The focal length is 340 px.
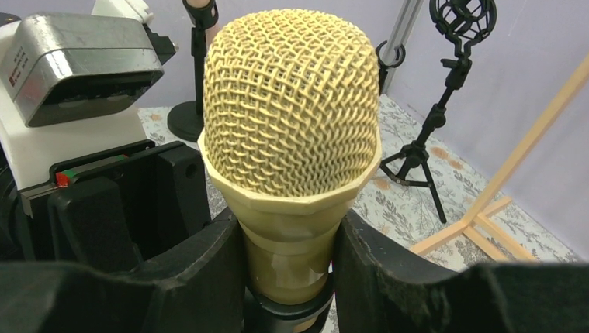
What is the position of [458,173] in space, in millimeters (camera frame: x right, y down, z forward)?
(316, 13, 648)

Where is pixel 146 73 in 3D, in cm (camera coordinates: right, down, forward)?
(-5.5, -3.4, 12.3)

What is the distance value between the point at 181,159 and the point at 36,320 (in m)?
0.13

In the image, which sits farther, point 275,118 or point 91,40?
point 91,40

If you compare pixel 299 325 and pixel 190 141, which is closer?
pixel 299 325

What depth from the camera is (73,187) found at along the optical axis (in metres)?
0.12

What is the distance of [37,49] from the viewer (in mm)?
98

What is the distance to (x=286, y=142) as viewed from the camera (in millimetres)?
74

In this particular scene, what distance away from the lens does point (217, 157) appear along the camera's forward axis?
83 millimetres

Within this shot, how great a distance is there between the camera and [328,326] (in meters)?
0.36

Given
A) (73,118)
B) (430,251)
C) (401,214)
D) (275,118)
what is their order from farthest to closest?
(401,214), (430,251), (73,118), (275,118)

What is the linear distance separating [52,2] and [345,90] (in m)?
0.58

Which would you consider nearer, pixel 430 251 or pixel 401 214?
pixel 430 251

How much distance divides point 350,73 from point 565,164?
2.137 ft

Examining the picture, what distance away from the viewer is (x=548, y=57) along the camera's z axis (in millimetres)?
552

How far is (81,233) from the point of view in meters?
0.12

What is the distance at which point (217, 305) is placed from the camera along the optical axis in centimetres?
8.0

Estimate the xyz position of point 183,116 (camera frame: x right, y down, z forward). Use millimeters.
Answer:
(-191, -86, 575)

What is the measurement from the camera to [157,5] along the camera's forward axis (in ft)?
1.75

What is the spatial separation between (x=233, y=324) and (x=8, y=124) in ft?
0.35

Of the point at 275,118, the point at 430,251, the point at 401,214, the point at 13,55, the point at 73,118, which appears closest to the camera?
the point at 275,118

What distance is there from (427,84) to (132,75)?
76.1 centimetres
